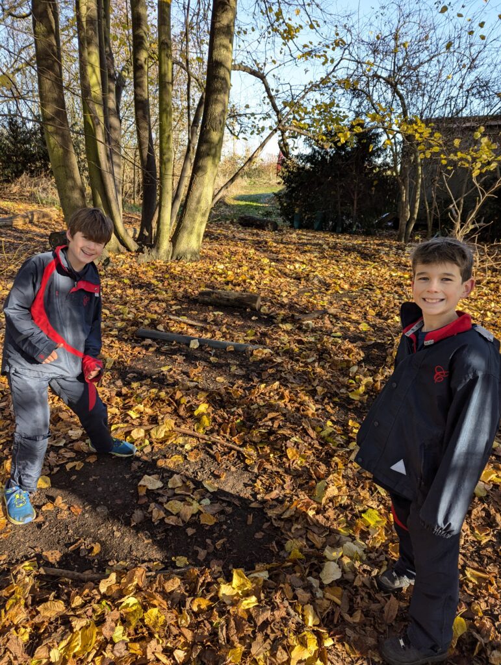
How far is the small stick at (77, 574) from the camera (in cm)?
212.3
